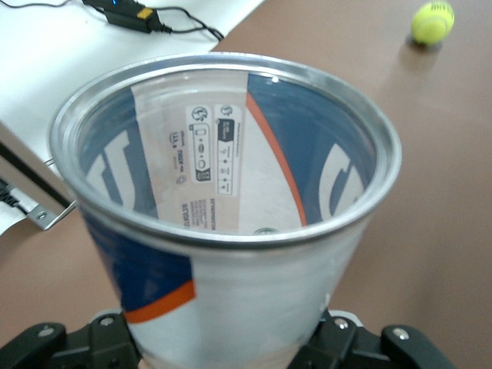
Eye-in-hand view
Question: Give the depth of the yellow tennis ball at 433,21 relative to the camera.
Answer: 52.1 centimeters

